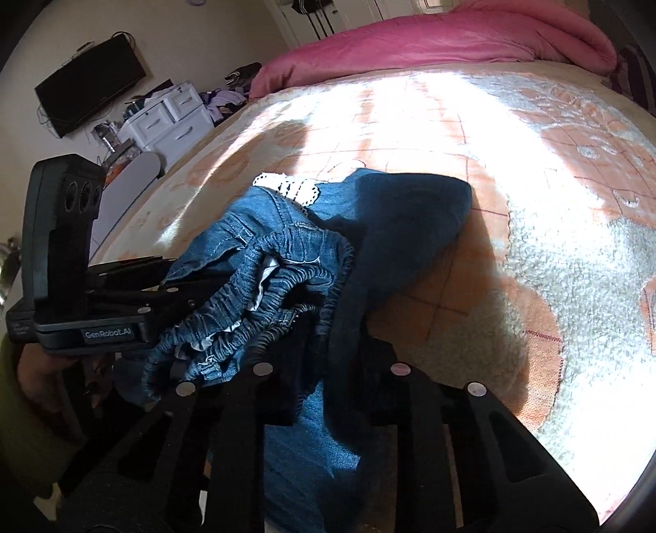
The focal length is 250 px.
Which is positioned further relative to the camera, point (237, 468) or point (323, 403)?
point (323, 403)

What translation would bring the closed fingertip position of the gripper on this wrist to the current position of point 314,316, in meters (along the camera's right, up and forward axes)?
(-0.007, 0.013, -0.022)

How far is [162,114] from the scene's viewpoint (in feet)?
3.705

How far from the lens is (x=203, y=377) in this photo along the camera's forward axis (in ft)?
0.358

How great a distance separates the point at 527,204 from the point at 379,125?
0.714ft

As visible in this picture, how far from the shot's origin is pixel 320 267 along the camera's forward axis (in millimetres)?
118

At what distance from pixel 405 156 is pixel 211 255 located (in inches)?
7.73

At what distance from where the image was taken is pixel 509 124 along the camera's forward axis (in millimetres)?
206

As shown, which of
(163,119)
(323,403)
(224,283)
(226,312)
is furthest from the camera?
(163,119)

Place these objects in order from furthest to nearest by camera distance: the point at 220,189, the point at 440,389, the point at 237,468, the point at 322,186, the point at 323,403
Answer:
the point at 220,189 > the point at 322,186 > the point at 323,403 > the point at 440,389 > the point at 237,468

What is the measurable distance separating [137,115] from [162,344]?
5.411ft

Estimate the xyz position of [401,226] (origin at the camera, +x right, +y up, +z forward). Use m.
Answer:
(0.037, 0.017, 0.124)

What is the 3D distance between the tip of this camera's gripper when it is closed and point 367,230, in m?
0.057

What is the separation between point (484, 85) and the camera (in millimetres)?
304

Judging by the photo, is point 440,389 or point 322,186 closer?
point 440,389

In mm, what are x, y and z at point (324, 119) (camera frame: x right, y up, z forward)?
(-6, 237, 375)

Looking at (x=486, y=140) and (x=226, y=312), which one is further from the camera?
(x=486, y=140)

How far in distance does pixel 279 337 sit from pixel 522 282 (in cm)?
12.8

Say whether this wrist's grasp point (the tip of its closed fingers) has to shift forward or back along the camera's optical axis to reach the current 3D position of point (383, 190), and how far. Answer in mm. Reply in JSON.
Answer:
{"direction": "forward", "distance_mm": 22}

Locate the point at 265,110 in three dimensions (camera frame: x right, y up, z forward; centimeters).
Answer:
(-17.8, 42.7, 60.9)

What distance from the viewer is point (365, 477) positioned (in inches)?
2.98

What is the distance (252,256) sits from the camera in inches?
4.70

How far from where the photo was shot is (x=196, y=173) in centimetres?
45.2

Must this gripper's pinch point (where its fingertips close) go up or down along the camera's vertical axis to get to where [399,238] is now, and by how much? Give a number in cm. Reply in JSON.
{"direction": "up", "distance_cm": 4.8}

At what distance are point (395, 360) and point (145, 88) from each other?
218.5 cm

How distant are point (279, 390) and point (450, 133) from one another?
0.927 ft

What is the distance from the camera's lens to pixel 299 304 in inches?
4.47
